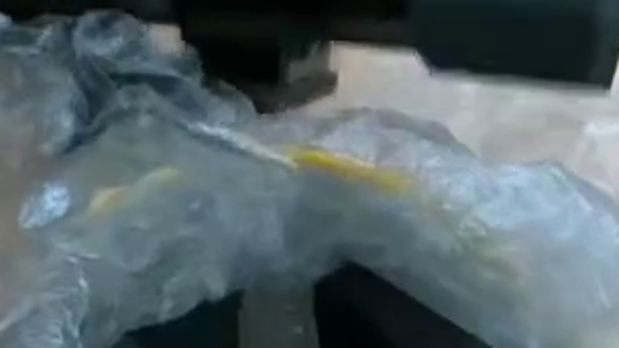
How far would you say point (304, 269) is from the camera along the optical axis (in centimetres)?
10.8

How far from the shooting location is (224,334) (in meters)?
0.077

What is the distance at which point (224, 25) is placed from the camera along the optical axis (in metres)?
0.125

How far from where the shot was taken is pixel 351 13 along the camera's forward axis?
124mm

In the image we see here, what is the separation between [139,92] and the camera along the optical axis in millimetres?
135

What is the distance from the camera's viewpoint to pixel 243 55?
12.9cm

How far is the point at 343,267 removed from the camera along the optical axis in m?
0.101

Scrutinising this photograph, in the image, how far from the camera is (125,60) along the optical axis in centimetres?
13.4
